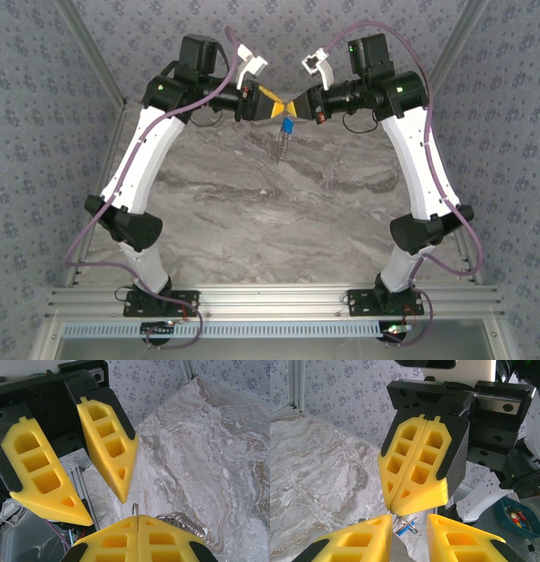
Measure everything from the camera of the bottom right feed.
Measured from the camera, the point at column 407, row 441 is 110 mm away.
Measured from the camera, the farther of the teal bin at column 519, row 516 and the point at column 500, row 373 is the teal bin at column 519, row 516.
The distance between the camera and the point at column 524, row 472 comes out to 331 mm.
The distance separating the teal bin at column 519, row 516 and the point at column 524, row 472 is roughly 692 mm.
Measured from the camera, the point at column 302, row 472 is 528 mm away.
